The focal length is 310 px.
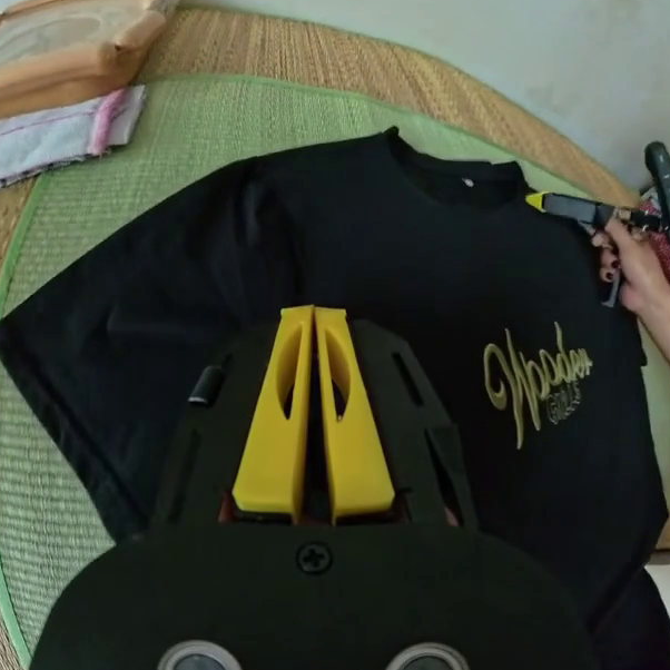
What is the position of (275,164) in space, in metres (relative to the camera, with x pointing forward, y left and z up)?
(0.258, 0.053, 0.156)

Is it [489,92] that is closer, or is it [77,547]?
[77,547]

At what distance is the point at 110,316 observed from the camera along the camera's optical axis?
0.175 metres

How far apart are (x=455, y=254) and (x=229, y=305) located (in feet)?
0.731

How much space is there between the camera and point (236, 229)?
224 millimetres

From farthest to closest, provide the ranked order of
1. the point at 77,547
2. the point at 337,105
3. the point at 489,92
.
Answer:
the point at 489,92 → the point at 337,105 → the point at 77,547

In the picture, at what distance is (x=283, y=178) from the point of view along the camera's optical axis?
0.256 meters

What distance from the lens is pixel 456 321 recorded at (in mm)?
270

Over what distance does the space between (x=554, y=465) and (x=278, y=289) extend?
1.044 ft

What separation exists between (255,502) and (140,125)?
0.345m

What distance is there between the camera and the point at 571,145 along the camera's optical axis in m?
0.724

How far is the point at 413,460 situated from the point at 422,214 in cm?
28.3

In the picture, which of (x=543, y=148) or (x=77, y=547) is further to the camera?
(x=543, y=148)

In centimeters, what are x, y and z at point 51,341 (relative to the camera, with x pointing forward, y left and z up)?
(15.6, 18.8, -0.6)

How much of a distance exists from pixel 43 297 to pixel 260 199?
0.186m

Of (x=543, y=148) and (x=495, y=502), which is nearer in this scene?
(x=495, y=502)

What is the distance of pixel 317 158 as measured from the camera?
0.919 feet

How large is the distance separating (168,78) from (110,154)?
0.488 feet

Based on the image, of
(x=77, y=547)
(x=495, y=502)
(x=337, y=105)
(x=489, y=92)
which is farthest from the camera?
(x=489, y=92)

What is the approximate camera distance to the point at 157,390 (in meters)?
0.174

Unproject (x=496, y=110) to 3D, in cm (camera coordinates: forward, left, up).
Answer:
(53.7, -36.9, 49.1)

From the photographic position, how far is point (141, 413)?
0.167 meters

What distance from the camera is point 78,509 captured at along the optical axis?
0.446ft
